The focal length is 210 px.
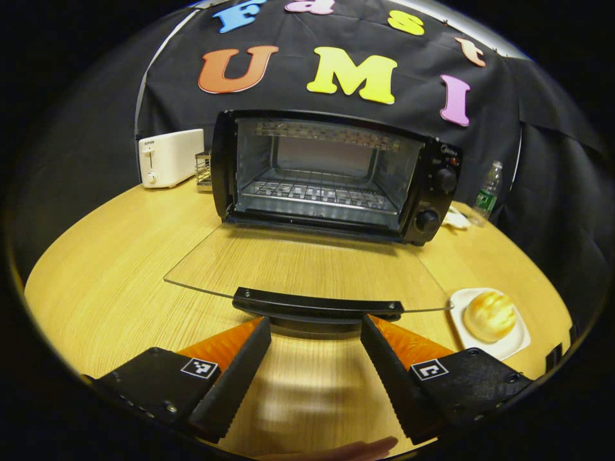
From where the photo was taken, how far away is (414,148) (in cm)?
21.8

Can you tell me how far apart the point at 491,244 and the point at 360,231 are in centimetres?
34.0

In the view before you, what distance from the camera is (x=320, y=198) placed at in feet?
0.966

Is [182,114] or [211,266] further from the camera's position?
[182,114]

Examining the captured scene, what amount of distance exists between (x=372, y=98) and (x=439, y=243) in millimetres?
596

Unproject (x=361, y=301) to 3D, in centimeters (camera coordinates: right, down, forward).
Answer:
(4.2, 6.5, 15.0)

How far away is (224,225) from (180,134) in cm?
31.5

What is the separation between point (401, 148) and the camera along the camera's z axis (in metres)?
0.247

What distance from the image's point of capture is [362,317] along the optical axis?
13.7 centimetres

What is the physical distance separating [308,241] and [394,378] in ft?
0.748

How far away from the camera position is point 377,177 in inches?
14.87

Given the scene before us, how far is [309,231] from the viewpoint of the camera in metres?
0.299

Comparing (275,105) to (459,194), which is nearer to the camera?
(275,105)

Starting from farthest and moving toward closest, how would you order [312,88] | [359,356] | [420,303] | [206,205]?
1. [312,88]
2. [206,205]
3. [420,303]
4. [359,356]

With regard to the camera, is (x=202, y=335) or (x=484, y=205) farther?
(x=484, y=205)

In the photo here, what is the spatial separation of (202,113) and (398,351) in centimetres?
84.6

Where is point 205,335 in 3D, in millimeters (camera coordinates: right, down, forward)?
(-93, 104, 143)

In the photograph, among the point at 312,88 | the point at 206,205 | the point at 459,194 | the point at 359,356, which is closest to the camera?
the point at 359,356

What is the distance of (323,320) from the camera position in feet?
0.467

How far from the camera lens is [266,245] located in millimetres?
266

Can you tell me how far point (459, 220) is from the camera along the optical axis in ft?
1.222

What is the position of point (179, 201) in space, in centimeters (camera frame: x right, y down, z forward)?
(-26.6, -6.9, 36.1)

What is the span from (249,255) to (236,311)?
0.296 feet
